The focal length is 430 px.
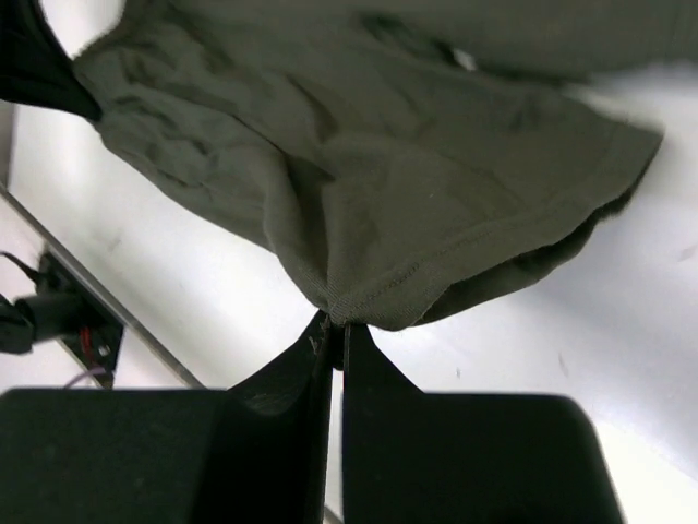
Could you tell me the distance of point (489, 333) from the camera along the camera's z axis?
30.2cm

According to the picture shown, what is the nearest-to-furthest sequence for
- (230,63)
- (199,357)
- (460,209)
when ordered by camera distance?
(460,209)
(230,63)
(199,357)

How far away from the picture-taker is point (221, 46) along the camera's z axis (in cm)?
37.4

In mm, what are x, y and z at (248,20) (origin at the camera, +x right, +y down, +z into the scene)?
(-95, -204, 363)

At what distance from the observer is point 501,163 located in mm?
266

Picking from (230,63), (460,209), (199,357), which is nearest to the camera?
(460,209)

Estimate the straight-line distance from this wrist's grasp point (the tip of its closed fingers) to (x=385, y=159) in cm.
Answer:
16.4

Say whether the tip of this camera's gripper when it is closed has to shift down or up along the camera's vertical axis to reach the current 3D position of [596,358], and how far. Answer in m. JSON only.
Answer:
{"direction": "down", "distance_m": 0.044}

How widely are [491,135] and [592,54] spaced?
2.75 inches

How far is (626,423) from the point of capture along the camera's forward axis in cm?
26.5

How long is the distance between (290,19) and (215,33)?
0.271 feet

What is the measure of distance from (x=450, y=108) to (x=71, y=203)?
511mm

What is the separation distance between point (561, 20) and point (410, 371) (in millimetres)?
255

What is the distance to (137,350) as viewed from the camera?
1.658 ft

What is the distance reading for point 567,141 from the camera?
255 millimetres

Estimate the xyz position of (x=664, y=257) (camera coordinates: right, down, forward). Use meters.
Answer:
(0.177, -0.001, 0.245)

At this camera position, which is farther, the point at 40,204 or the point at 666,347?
the point at 40,204

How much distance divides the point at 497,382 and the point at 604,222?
0.13 m

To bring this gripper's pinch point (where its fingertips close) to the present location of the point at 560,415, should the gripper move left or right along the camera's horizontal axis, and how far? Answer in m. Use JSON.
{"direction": "right", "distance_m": 0.021}

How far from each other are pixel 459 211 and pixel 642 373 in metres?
0.15

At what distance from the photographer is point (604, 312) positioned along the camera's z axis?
0.26 m

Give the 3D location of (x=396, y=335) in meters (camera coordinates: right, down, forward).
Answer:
(0.030, 0.061, 0.339)

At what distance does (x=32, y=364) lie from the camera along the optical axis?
662 mm

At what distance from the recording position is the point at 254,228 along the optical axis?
0.35 m

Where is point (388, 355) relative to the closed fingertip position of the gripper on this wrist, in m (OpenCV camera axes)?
(0.030, 0.058, 0.195)

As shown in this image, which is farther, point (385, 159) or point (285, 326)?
point (285, 326)

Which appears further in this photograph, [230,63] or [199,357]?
[199,357]
